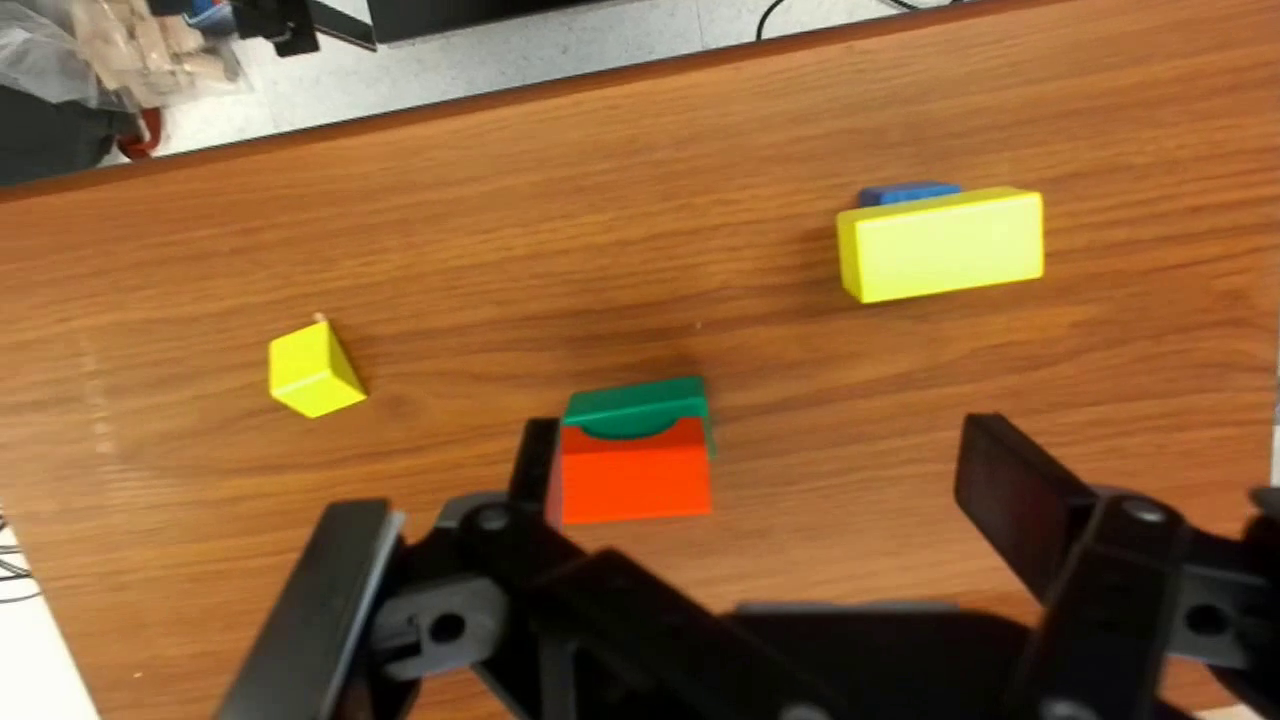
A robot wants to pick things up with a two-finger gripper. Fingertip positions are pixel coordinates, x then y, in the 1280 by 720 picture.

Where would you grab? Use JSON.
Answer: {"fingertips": [[918, 164], [924, 305]]}

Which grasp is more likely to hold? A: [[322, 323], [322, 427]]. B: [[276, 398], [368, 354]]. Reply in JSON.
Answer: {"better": "B", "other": "slips"}

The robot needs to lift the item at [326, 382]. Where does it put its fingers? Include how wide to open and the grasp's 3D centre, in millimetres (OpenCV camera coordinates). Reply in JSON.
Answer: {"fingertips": [[243, 395], [395, 347]], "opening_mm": 77, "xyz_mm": [-145, 4, 331]}

